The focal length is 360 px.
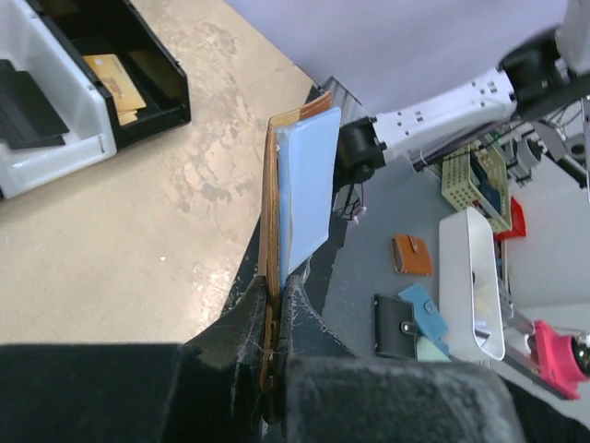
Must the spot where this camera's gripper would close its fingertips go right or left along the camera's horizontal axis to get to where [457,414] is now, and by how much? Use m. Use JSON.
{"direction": "right", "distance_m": 0.021}

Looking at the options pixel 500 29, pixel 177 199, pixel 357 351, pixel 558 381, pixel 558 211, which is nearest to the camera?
pixel 177 199

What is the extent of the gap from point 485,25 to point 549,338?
30.10 inches

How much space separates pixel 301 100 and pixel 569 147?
59.5 centimetres

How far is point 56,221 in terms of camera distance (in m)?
0.383

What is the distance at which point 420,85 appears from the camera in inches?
31.00

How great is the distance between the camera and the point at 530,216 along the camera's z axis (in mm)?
2967

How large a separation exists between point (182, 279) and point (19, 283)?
0.162m

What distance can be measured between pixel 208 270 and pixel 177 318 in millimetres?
75

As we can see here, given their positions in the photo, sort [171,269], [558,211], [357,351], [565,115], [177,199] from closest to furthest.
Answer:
1. [171,269]
2. [177,199]
3. [357,351]
4. [565,115]
5. [558,211]

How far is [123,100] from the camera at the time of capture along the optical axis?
47.5cm

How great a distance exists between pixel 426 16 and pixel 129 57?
534 mm

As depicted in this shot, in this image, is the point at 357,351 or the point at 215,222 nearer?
the point at 215,222

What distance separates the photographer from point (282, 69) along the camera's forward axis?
0.736 m

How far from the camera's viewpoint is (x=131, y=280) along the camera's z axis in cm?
40.9

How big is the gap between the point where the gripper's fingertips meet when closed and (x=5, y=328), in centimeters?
32.6

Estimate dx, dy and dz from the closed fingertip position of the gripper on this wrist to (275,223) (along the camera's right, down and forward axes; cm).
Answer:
(-0.1, -2.5, -2.1)

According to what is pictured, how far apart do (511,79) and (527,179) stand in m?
1.031

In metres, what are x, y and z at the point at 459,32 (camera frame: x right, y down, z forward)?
(0.307, -0.368, 0.681)

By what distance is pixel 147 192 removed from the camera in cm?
45.8

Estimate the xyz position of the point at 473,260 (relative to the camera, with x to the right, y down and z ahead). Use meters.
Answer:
(0.401, 0.083, 0.823)

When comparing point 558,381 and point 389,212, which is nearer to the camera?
point 389,212

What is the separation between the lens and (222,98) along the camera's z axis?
600mm

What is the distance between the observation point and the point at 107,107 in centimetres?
38.8

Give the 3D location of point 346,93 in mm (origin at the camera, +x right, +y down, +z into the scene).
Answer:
(109, -308, 842)

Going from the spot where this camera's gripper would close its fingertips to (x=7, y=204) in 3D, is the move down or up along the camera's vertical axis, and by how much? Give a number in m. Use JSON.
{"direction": "up", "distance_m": 0.045}

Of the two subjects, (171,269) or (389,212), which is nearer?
(171,269)
